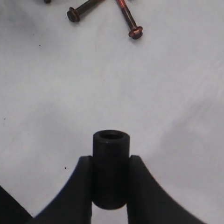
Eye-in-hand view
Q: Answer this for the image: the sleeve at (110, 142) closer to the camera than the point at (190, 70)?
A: yes
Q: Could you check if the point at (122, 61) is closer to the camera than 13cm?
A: no
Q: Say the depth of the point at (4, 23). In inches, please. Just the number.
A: 12.0
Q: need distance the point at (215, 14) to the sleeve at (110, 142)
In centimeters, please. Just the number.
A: 30.8
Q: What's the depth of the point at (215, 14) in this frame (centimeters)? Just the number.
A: 32.7
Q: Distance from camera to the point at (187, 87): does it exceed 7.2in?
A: yes
